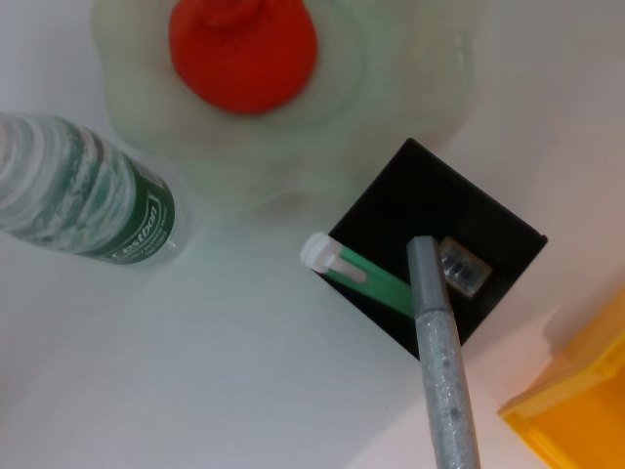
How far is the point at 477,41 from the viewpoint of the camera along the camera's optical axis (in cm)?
36.8

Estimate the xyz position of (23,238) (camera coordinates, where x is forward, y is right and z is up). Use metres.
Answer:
(0.264, -0.131, -0.001)

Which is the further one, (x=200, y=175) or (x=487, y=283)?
(x=200, y=175)

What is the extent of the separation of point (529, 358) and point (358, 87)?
0.623ft

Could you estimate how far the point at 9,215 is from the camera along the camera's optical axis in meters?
0.245

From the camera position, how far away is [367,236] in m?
0.301

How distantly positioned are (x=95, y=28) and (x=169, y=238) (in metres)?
0.128

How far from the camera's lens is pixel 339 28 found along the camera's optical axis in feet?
1.237

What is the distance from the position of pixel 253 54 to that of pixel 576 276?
0.221 metres

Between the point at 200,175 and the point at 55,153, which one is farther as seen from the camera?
the point at 200,175

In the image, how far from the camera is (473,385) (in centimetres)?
33.6

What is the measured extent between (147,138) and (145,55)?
0.182 feet

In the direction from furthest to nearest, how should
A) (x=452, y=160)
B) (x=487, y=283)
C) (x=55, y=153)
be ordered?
(x=452, y=160) > (x=487, y=283) > (x=55, y=153)

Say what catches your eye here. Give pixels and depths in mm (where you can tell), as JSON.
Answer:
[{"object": "art knife", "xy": [445, 370]}, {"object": "small pale eraser", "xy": [462, 267], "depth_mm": 333}, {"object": "green glue stick", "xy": [367, 276], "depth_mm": 265}, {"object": "pen holder", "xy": [493, 230], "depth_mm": 267}]

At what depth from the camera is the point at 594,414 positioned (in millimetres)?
323

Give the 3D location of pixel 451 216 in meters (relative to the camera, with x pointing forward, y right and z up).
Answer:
(0.300, 0.067, 0.010)

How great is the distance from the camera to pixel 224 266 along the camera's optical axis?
36.6 centimetres

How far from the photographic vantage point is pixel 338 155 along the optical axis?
0.366 m
